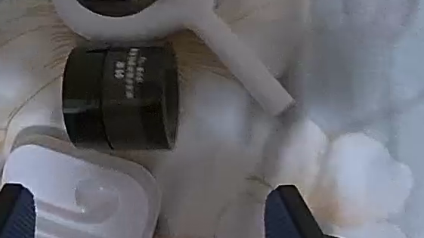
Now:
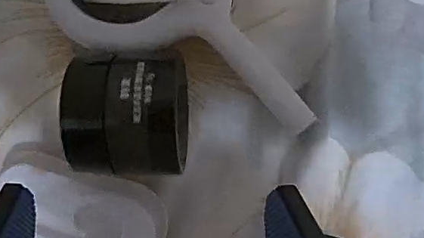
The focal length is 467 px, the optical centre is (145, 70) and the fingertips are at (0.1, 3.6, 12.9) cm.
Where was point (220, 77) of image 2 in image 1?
[206, 64]
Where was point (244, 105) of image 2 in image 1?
[228, 89]
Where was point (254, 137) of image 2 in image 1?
[240, 121]
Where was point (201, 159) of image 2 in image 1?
[190, 138]
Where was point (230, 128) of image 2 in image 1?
[216, 110]
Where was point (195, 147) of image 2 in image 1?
[184, 126]
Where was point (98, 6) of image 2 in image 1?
[98, 2]
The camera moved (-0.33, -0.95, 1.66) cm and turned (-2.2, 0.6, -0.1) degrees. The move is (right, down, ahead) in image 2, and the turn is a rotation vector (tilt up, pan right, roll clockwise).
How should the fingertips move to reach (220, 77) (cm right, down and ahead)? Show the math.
In image 1: (206, 64)
Lens distortion: small
Without the rotation = (206, 64) rotated by (2.2, -0.6, 0.1) degrees = (201, 46)
Shift in y = 46 − 77 = -31 px
Pixels from centre = 46 − 70 = -24 px
Depth = (focal length × move down − pixels from centre × move ahead) ÷ shift = (467 × (-0.95) − (-24) × 1.66) ÷ (-31) = (-443.65 − (-39.84)) ÷ (-31) = -403.81 ÷ (-31) = 13.0 cm
Right of the camera = (x − centre x) × depth ÷ focal length = (220 − 145) × 13.0 ÷ 467 = 2.1 cm
Down from the camera = (y − centre y) × depth ÷ focal length = (77 − 70) × 13.0 ÷ 467 = 0.2 cm
Offset = (right, down, depth) − fingertips = (2.1, 0.2, 13.0) − (0.1, 3.6, 12.9) = (2.0, -3.4, 0.1) cm
Between the fingers? no
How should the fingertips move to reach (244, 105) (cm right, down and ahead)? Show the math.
In image 1: (228, 89)
Lens distortion: small
Without the rotation = (228, 89) rotated by (2.2, -0.6, 0.1) degrees = (223, 71)
Shift in y = 71 − 105 = -34 px
Pixels from centre = 71 − 70 = 1 px
Depth = (focal length × move down − pixels from centre × move ahead) ÷ shift = (467 × (-0.95) − 1 × 1.66) ÷ (-34) = (-443.65 − 1.66) ÷ (-34) = -445.31 ÷ (-34) = 13.1 cm
Right of the camera = (x − centre x) × depth ÷ focal length = (244 − 145) × 13.1 ÷ 467 = 2.8 cm
Down from the camera = (y − centre y) × depth ÷ focal length = (105 − 70) × 13.1 ÷ 467 = 1.0 cm
Offset = (right, down, depth) − fingertips = (2.8, 1.0, 13.1) − (0.1, 3.6, 12.9) = (2.7, -2.6, 0.2) cm
Between the fingers? no
